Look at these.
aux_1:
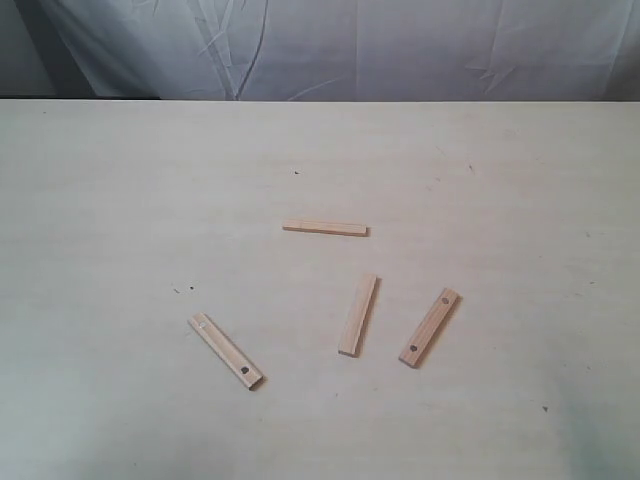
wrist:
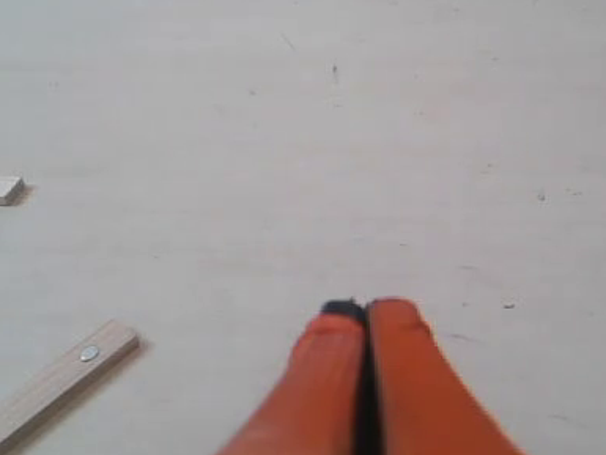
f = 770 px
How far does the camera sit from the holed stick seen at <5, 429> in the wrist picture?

By my estimate, the holed stick seen at <5, 429> in the wrist picture is 334 millimeters from the camera.

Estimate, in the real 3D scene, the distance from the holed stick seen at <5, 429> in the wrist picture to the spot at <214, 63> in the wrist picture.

The distance from the holed stick seen at <5, 429> in the wrist picture to the spot at <214, 63> in the wrist picture is 298 millimeters.

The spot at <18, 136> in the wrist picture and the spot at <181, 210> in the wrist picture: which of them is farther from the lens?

Between the spot at <181, 210> in the wrist picture and the spot at <18, 136> in the wrist picture, the one that lies farther from the camera is the spot at <18, 136> in the wrist picture.

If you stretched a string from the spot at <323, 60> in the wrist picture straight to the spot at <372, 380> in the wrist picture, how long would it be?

Measured point to point, the spot at <323, 60> in the wrist picture and the spot at <372, 380> in the wrist picture are 460 millimeters apart.

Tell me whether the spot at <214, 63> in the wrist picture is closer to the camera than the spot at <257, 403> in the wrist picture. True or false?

false

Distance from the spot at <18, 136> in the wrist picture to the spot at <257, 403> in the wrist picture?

The distance of the spot at <257, 403> in the wrist picture from the spot at <18, 136> in the wrist picture is about 272 millimeters.

